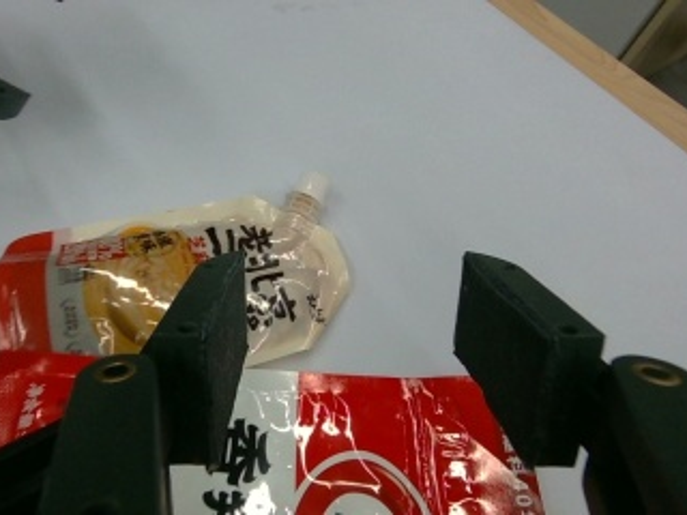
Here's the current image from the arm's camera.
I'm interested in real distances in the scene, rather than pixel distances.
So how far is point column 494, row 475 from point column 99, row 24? 377 mm
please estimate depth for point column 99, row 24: 326 mm
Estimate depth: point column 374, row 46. 364 mm
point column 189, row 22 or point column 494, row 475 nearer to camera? point column 494, row 475
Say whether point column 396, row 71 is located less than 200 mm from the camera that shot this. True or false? false
